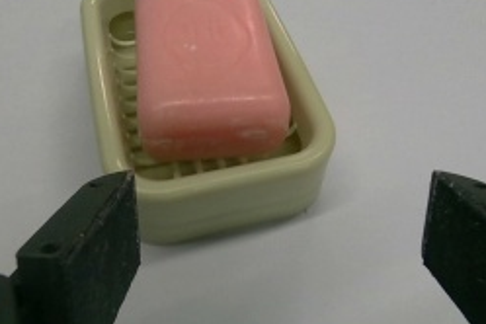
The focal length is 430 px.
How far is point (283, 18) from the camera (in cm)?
23.8
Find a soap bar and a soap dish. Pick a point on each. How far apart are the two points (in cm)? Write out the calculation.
Soap bar: at (207, 67), depth: about 14.8 cm
Soap dish: at (239, 202), depth: about 14.8 cm
Offset across the image: about 4.8 cm
Depth offset = 14.8 - 14.8 = 0.0 cm
Distance = sqrt(offset across the image^2 + depth offset^2) = sqrt(4.8^2 + 0.0^2) = 4.8 cm
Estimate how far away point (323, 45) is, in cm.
22.8
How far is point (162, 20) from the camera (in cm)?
16.1
